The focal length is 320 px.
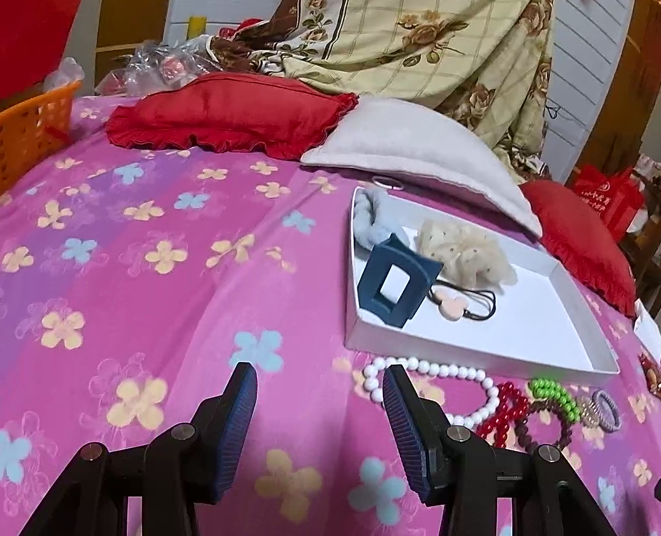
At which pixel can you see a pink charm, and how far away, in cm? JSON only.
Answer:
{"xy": [458, 310], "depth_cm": 27.6}

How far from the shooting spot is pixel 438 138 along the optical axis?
1.523ft

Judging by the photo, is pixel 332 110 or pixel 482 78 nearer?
pixel 332 110

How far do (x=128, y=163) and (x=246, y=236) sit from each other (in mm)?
237

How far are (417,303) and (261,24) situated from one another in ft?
3.120

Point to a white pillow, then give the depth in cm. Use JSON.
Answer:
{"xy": [416, 144], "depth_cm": 45.0}

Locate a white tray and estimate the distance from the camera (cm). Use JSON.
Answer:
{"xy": [479, 356], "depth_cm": 21.7}

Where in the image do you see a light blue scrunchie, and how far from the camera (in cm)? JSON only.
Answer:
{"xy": [370, 217], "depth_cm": 31.0}

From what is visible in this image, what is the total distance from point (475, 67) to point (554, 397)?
886mm

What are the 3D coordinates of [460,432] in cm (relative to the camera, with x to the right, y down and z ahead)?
(3.6, 4.4, 7.4)

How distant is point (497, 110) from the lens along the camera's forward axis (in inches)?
34.33

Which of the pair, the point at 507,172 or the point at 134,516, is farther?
the point at 507,172

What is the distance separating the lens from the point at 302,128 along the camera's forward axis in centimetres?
46.8

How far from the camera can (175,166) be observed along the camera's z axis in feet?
1.199

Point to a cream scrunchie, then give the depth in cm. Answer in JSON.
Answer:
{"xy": [468, 258], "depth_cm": 29.9}

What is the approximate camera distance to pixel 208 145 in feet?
1.383

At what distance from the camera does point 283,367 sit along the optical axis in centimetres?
19.8

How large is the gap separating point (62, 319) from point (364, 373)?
0.733 feet

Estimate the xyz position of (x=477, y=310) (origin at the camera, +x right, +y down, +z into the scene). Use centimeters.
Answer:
(14.7, 4.0, 29.4)

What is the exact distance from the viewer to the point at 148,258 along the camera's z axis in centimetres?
23.8

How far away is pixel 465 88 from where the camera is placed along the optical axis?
840mm
